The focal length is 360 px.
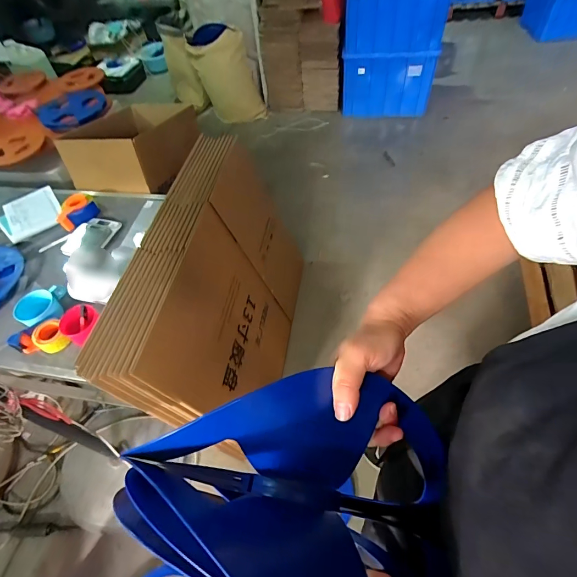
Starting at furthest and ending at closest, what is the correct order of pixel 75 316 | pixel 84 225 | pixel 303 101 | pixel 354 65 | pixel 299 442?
pixel 303 101 > pixel 354 65 > pixel 84 225 > pixel 75 316 > pixel 299 442

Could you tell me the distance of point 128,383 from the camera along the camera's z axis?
76.8cm

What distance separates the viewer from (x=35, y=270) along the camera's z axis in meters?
1.229

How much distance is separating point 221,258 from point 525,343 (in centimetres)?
92.7

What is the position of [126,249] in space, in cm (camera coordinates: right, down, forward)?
(-56.0, -13.5, 122.9)

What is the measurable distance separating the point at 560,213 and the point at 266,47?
2.249m

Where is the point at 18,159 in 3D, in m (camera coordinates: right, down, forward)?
(-1.162, -0.558, 1.537)

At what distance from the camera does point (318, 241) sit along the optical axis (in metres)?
1.705

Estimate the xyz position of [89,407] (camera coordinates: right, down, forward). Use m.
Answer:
(-0.736, 0.441, 1.321)

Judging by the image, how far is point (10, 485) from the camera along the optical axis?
47.36 inches

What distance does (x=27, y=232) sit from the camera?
4.344ft

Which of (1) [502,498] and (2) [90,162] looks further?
(2) [90,162]

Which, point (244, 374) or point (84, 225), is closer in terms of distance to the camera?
point (244, 374)

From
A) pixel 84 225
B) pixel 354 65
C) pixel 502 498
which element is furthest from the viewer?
pixel 354 65

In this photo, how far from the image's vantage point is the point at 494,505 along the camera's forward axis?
0.708 feet

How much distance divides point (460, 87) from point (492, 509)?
2.539m

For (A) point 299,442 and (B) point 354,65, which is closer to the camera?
(A) point 299,442

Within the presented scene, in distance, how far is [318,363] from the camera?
1372 mm

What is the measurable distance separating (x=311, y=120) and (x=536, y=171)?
204.3 cm

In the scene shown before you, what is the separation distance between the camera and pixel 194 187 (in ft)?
3.448

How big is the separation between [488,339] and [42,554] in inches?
64.56

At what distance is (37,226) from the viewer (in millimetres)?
1340

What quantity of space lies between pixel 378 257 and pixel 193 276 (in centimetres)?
96.4
